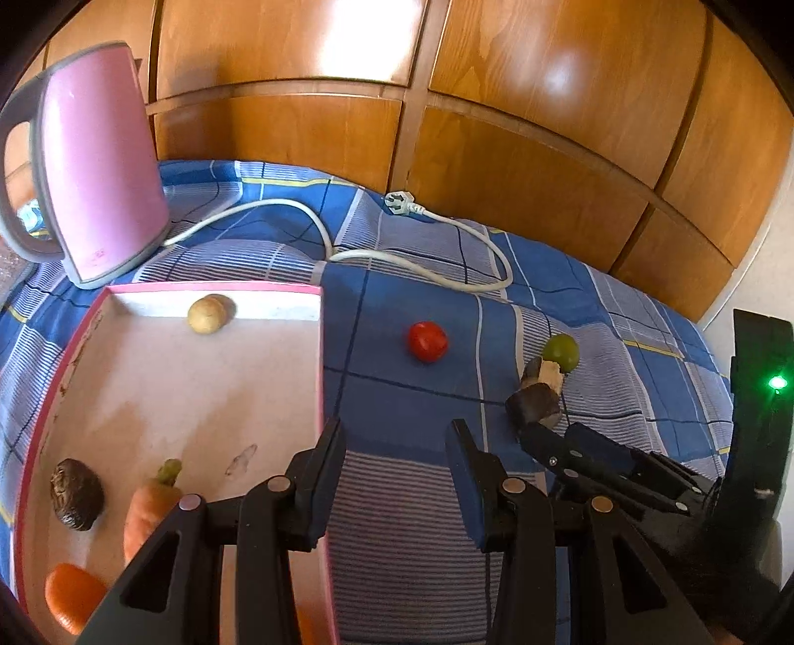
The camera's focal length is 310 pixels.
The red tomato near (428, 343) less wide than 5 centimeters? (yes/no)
Yes.
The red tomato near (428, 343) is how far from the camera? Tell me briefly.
Depth: 21 centimeters.
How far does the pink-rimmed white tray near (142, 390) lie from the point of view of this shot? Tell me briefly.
Looks like 15 centimeters.
